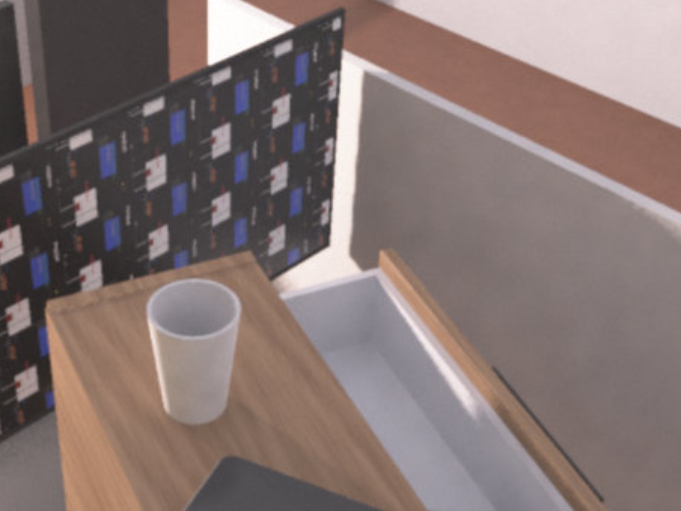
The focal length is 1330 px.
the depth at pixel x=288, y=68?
1.66 metres.
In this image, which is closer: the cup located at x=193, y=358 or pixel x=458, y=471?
The cup located at x=193, y=358.
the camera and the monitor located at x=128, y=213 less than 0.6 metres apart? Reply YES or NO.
NO.
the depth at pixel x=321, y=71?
1.71 metres.
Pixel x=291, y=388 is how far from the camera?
1.01 metres.
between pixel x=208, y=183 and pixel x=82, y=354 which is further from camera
Pixel x=208, y=183.
